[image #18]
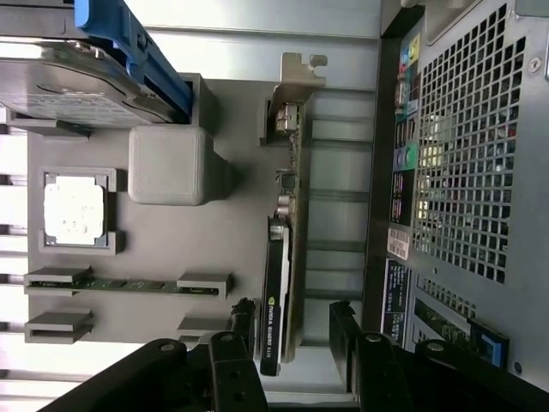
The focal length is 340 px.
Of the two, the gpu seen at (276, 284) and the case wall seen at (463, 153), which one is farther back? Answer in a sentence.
The gpu is more distant.
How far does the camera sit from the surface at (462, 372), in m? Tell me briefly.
Roughly 0.086 meters.
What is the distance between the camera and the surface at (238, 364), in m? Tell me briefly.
0.088 meters, roughly.
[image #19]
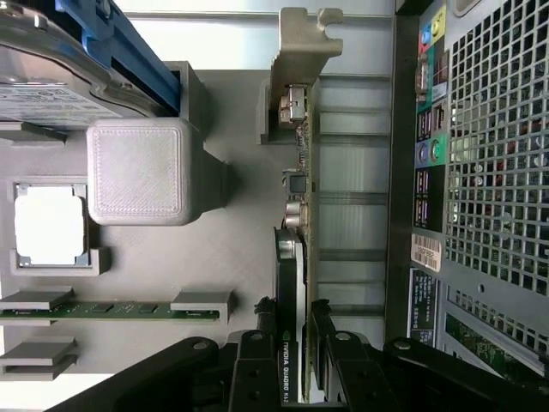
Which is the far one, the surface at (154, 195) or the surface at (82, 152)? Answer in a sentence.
My answer is the surface at (82, 152).
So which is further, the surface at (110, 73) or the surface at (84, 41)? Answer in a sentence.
That's the surface at (110, 73).
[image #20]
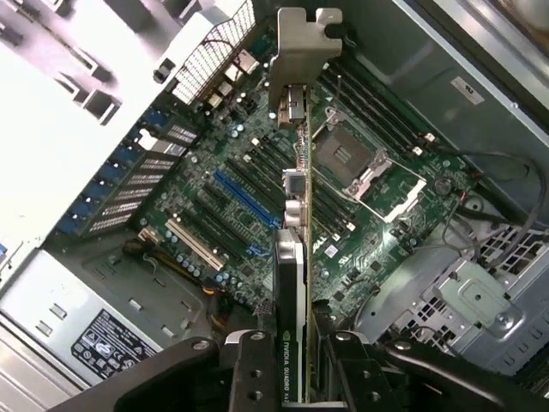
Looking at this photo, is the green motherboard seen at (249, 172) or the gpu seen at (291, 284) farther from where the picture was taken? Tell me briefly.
The green motherboard, by depth.
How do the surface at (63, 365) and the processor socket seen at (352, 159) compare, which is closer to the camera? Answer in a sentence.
The surface at (63, 365) is closer to the camera.
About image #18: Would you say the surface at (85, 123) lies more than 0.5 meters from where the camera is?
no
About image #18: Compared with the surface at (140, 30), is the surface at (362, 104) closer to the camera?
no
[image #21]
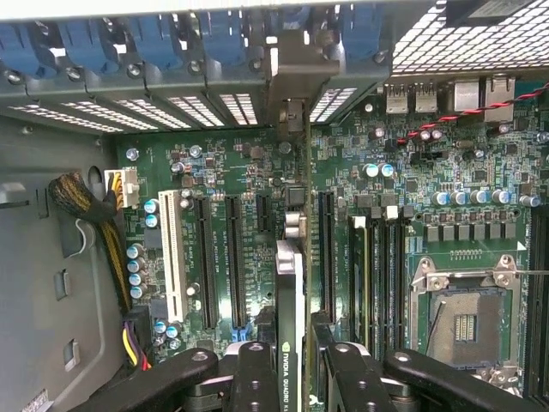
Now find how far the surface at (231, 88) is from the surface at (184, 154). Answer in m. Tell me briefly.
Straight line: 0.114 meters.
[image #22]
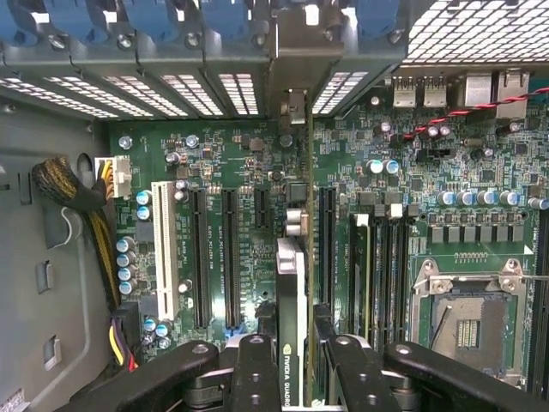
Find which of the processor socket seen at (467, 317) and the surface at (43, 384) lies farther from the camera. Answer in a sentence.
The processor socket seen at (467, 317) is further.
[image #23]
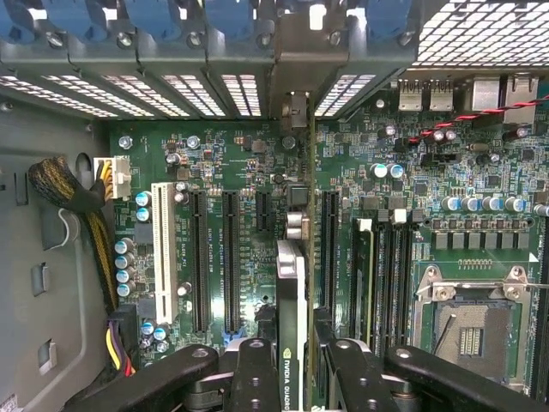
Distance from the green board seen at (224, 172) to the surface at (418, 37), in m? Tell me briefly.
About 0.137 meters apart.
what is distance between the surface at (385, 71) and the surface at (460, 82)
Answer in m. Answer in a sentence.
I get 0.105 meters.
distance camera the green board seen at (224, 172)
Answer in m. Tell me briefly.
Roughly 0.211 meters.
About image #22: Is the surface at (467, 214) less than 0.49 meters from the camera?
yes
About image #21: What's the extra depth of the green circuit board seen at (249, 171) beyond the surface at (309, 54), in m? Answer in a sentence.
The green circuit board seen at (249, 171) sits 0.115 meters further back.
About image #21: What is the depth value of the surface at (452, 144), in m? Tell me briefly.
Estimated at 0.222 meters.
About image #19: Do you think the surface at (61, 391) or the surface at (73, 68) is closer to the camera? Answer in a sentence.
I'd say the surface at (73, 68).
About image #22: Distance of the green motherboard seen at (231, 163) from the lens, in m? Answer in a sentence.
It's roughly 0.214 meters from the lens.
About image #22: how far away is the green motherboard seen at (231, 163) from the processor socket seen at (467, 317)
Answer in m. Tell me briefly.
Somewhere around 0.187 meters.
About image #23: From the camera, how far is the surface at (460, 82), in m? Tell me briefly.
0.187 meters.
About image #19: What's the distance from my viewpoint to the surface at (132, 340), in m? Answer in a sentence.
It's about 0.236 meters away.
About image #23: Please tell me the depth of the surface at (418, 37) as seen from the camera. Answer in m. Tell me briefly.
Estimated at 0.098 meters.
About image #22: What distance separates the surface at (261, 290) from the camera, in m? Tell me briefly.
0.222 meters, roughly.
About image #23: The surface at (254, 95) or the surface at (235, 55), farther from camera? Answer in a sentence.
That would be the surface at (254, 95).
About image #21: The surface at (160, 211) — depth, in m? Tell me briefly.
Close to 0.214 meters.
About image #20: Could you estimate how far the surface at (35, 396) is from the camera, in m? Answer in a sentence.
I'd estimate 0.285 meters.
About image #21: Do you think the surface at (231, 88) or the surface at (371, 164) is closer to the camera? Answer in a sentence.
The surface at (231, 88) is in front.
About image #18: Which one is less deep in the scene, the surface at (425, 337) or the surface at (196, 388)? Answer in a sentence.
The surface at (196, 388) is closest.
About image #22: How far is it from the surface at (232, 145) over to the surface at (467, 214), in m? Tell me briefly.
0.158 meters
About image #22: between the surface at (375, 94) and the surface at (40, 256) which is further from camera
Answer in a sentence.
That's the surface at (375, 94).
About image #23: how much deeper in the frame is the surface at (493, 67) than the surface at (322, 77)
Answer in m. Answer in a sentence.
I'd say 0.052 meters.
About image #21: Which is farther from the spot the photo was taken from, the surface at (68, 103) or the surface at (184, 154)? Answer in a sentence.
It would be the surface at (184, 154).
